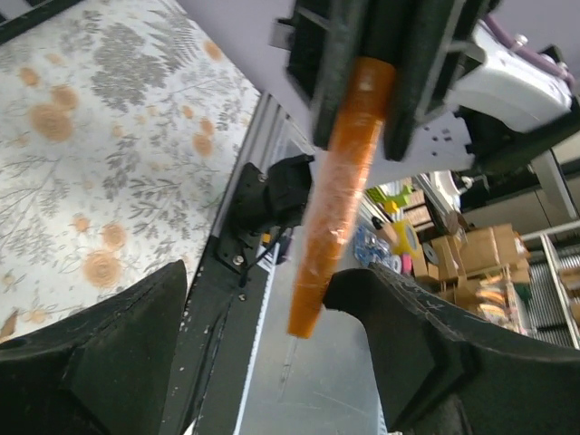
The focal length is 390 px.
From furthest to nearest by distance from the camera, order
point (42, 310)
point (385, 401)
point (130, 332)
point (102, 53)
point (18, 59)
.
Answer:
point (102, 53)
point (18, 59)
point (42, 310)
point (385, 401)
point (130, 332)

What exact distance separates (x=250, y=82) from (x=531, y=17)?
494 millimetres

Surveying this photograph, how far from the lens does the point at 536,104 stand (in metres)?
0.371

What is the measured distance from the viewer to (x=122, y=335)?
3.32 inches

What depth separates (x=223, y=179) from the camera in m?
0.611

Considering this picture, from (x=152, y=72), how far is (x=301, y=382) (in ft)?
1.696

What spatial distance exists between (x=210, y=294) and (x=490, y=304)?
11.019ft

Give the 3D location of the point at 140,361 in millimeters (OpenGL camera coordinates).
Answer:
(-37, -35, -95)

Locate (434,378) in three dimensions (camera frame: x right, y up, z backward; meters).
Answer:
(0.029, -0.033, -0.079)

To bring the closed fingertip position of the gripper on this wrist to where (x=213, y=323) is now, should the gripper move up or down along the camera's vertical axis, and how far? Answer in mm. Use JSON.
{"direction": "down", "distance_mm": 118}

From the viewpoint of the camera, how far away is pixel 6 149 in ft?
1.237

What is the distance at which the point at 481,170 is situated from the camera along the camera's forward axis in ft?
1.528

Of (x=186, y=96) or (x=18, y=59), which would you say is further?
(x=186, y=96)

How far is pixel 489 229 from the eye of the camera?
3794mm

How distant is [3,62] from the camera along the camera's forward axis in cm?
40.4

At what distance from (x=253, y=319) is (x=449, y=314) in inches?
19.28

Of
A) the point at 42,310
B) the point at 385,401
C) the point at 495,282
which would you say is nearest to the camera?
the point at 385,401

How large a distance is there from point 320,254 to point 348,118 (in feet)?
0.150

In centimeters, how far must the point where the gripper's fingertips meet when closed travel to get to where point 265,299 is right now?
45.7

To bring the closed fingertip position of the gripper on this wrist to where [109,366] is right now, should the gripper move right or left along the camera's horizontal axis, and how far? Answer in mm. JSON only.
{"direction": "left", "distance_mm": 31}

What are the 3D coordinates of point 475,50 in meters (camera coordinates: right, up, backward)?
(0.132, 0.119, -0.280)

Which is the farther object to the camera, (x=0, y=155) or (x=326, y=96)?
(x=0, y=155)

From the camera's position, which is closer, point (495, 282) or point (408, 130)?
point (408, 130)

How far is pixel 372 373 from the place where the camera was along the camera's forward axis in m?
0.757

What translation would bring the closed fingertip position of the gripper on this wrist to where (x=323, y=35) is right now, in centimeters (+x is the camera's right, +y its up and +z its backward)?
(1.9, 9.3, -0.8)

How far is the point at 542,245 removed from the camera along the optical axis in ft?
12.790

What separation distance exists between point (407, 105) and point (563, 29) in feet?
2.473
